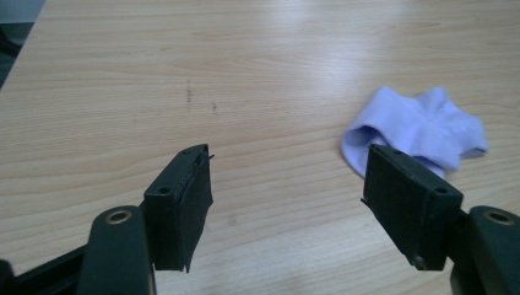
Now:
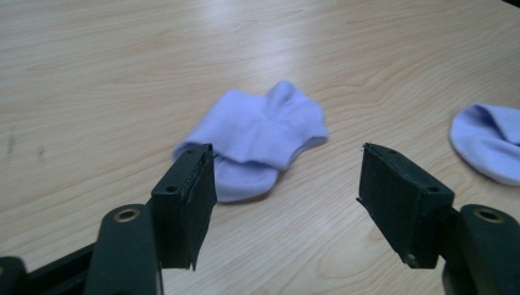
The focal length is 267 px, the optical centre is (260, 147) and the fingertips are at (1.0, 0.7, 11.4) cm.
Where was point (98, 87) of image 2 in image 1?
[256, 60]
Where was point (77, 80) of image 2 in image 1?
[236, 50]
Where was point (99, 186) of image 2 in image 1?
[269, 148]
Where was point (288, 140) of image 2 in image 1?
[452, 145]
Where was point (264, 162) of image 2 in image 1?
[434, 160]
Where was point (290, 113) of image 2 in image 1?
[447, 120]
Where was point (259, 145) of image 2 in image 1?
[426, 144]
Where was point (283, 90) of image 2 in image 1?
[440, 96]
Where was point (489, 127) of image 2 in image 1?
out of view
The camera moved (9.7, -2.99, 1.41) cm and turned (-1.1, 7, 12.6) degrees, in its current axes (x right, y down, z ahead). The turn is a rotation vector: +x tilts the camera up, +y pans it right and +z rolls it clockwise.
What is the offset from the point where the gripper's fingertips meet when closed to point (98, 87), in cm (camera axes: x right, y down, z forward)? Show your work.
Same point in image 1: (256, 60)
Lens distortion: small
With the camera's turn undone = (256, 60) rotated by (1.1, -7, -12.6) degrees = (203, 60)
Parallax in x = 203 - 98 = 105 px
Pixels from centre = 203 - 260 = -57 px
Depth = (focal length · move right - pixels from centre · move ahead) / parallax = (267 · 9.7 - (-57) · 1.41) / 105 = (2589.9 - (-80.37)) / 105 = 2670.27 / 105 = 25.4 cm
Right of the camera = (x - centre x) · depth / focal length = (98 - 260) · 25.4 / 267 = -15.4 cm
Down from the camera = (y - centre y) · depth / focal length = (87 - 147) · 25.4 / 267 = -5.7 cm
Offset = (right, down, depth) - fingertips = (-15.4, -5.7, 25.4) - (1.0, 0.7, 11.4) = (-16.4, -6.4, 14.0) cm
Between the fingers? no
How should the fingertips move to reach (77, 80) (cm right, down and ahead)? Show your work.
Same point in image 1: (236, 50)
Lens distortion: small
With the camera's turn undone = (236, 50) rotated by (1.1, -7, -12.6) degrees = (181, 53)
Parallax in x = 181 - 77 = 104 px
Pixels from centre = 181 - 260 = -79 px
Depth = (focal length · move right - pixels from centre · move ahead) / parallax = (267 · 9.7 - (-79) · 1.41) / 104 = (2589.9 - (-111.39)) / 104 = 2701.29 / 104 = 26.0 cm
Right of the camera ≈ -18.0 cm
Down from the camera ≈ -6.6 cm
Offset = (right, down, depth) - fingertips = (-18.0, -6.6, 26.0) - (1.0, 0.7, 11.4) = (-19.0, -7.3, 14.6) cm
Between the fingers? no
